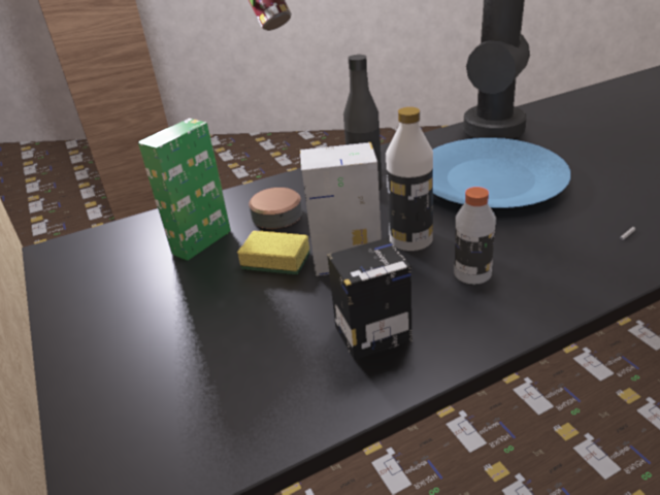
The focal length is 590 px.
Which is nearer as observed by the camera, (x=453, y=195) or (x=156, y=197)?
(x=156, y=197)

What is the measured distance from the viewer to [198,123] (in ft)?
2.846

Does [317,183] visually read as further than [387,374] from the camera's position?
Yes

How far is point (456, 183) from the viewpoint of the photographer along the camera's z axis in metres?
1.030

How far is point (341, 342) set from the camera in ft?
2.385

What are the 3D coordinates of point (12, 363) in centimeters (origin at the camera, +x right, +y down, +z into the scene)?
(-33.5, 12.3, 64.6)

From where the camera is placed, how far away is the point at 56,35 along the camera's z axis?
2208 mm

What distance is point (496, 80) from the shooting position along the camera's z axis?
110.5 centimetres

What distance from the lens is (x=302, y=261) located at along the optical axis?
87.0 centimetres

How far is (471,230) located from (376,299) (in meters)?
0.177

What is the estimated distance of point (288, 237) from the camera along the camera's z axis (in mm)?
879

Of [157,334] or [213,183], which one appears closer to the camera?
[157,334]

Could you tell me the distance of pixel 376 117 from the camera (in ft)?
3.179

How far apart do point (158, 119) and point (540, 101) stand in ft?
5.568

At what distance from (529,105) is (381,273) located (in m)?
0.848

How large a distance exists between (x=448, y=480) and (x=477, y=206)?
0.985m

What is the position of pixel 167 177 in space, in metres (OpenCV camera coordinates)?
(-0.225, -0.097, 0.836)

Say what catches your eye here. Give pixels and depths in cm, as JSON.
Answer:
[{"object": "box", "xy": [186, 187], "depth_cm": 86.8}, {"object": "bottle", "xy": [474, 237], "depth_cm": 75.5}, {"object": "plate", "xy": [498, 171], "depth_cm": 105.2}, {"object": "can", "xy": [275, 207], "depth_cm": 95.1}]
